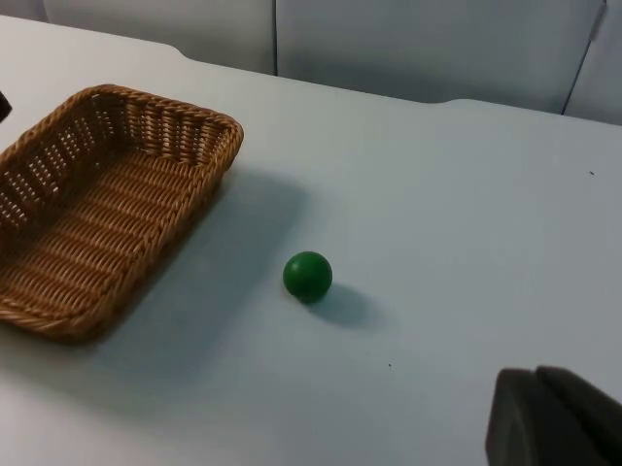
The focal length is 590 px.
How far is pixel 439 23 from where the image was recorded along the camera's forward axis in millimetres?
769

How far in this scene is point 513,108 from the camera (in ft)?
2.585

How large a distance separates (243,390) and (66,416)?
5.21 inches

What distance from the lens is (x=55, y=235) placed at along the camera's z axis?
1.886ft

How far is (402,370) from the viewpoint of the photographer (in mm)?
489

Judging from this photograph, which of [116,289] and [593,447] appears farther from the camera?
[116,289]

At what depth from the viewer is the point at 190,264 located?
564 mm

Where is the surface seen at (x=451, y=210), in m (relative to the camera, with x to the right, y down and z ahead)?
(0.152, -0.043, 0.637)

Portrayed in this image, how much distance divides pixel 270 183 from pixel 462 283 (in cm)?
23.6

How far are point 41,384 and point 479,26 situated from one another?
0.644m

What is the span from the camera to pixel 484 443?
0.447 meters

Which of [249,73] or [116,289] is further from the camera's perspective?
[249,73]

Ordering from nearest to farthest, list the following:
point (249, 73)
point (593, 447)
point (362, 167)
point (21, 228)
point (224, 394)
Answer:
1. point (593, 447)
2. point (224, 394)
3. point (21, 228)
4. point (362, 167)
5. point (249, 73)

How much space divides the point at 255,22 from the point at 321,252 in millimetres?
433

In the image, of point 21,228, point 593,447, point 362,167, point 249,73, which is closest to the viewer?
point 593,447

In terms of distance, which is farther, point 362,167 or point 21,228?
point 362,167

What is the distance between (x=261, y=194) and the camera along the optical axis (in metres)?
0.643

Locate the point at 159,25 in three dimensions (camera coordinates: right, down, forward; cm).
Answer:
(-22.8, -34.3, 91.0)

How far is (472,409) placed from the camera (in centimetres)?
46.7

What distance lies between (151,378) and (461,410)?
0.807 feet

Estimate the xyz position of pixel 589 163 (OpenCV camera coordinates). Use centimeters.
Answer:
(33.1, -10.3, 70.9)

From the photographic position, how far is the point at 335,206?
0.633 meters

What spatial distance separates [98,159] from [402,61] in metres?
0.428
